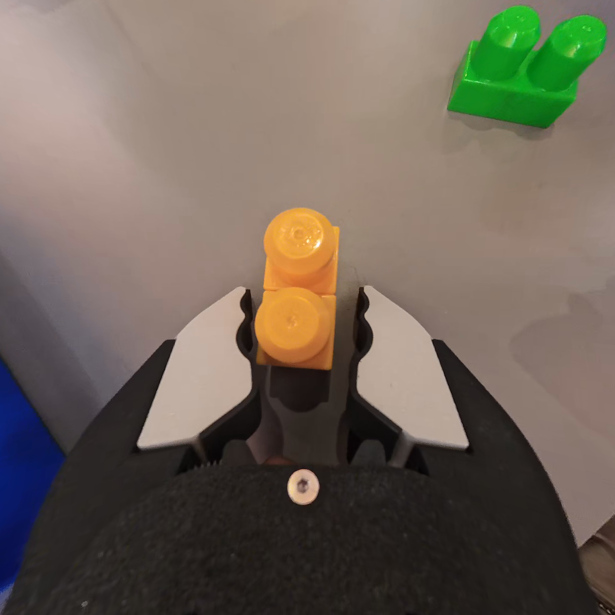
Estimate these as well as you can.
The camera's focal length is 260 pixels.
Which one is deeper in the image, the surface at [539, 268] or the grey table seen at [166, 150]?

The grey table seen at [166, 150].

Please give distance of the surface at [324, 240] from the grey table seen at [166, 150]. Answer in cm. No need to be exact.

Around 15 cm, point to point.

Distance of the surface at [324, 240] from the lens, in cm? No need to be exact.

9 cm.

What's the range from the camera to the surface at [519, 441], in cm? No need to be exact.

The depth is 6 cm.

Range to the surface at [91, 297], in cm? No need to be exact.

Its depth is about 15 cm.

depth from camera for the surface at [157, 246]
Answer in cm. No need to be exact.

16 cm from the camera.

